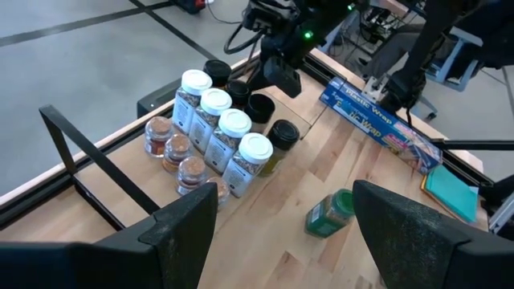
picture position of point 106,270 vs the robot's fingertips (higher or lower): Lower.
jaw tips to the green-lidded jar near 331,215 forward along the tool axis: 25.3 centimetres.
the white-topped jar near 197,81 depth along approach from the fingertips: 30.0 centimetres.
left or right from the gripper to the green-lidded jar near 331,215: Right.
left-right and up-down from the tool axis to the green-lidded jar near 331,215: 10.4 centimetres right / 18.7 centimetres down.
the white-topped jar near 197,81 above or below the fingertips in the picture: Above.
